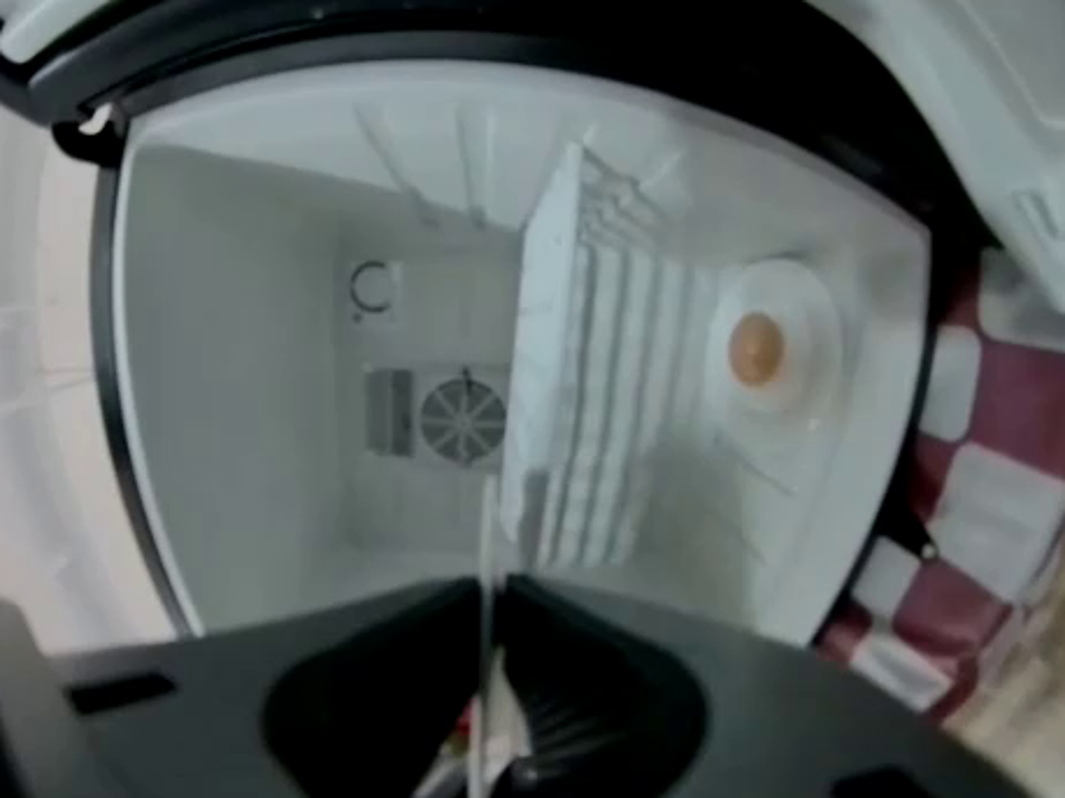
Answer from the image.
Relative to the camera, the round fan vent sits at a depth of 33 cm.
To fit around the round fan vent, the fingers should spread 8 cm.
